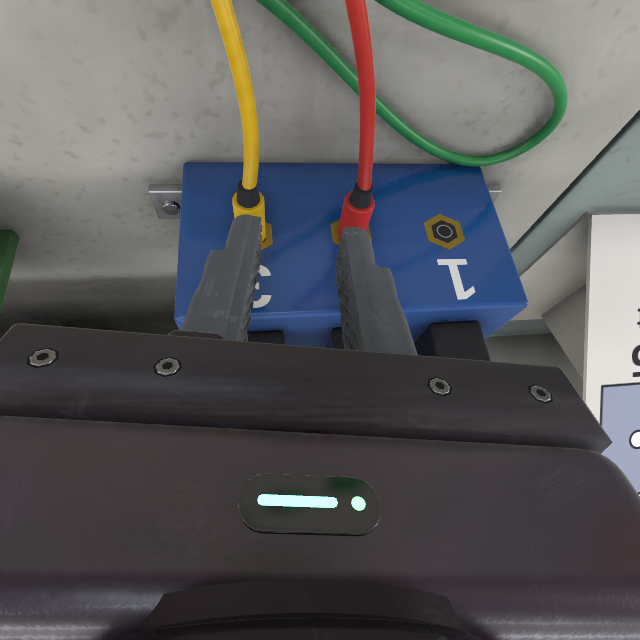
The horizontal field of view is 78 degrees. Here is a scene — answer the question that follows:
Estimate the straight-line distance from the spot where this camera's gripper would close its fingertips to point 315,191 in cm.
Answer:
6.2

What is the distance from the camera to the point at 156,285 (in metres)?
0.323

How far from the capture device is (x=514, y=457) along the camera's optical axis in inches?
2.54

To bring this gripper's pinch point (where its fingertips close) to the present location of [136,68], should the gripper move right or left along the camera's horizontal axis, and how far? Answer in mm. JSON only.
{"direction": "left", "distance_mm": 69}

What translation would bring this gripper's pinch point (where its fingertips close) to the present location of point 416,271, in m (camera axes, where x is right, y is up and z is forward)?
(0.056, -0.007, 0.035)

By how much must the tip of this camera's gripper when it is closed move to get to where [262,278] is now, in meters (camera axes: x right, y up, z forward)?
(-0.019, -0.012, 0.024)

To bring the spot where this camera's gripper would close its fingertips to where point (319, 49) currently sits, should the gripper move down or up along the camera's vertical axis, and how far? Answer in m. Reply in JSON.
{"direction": "up", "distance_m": 0.077}

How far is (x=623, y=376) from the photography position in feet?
0.983

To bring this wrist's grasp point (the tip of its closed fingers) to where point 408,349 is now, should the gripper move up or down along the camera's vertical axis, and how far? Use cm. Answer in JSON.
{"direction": "down", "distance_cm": 3.9}

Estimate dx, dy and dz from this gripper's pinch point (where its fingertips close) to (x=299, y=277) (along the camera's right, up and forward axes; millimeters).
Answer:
(-2, -11, 26)

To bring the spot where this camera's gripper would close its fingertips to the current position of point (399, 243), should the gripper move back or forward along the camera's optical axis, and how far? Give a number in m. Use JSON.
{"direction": "forward", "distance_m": 0.041}

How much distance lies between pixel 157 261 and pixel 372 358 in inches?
10.04

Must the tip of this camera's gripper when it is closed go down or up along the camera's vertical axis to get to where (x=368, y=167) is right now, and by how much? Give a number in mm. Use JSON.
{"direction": "up", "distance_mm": 33}

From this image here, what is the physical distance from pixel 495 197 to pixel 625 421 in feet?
0.669

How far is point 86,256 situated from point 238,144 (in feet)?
0.491

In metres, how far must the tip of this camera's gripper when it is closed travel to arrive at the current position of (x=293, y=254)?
0.032

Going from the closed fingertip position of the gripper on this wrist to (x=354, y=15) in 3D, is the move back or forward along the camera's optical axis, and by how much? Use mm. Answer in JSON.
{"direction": "back", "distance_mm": 41}

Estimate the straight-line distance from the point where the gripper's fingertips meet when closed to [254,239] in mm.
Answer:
28

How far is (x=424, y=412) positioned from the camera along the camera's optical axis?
7.0 centimetres

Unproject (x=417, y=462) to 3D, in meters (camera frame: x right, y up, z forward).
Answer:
(0.015, -0.022, 0.061)
